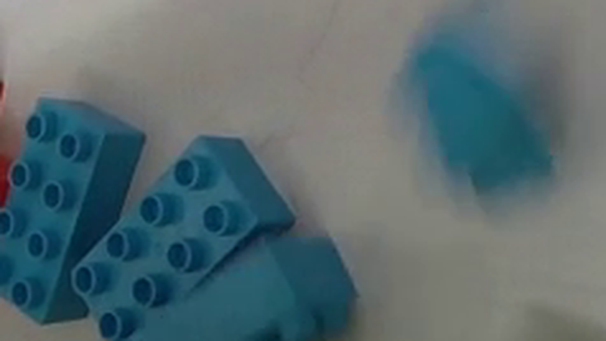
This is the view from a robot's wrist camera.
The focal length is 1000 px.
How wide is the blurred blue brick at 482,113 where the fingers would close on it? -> About 3.1 centimeters.
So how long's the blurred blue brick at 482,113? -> Roughly 4.9 centimeters at its longest.
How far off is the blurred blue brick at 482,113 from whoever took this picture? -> I'd say 25.1 centimeters.
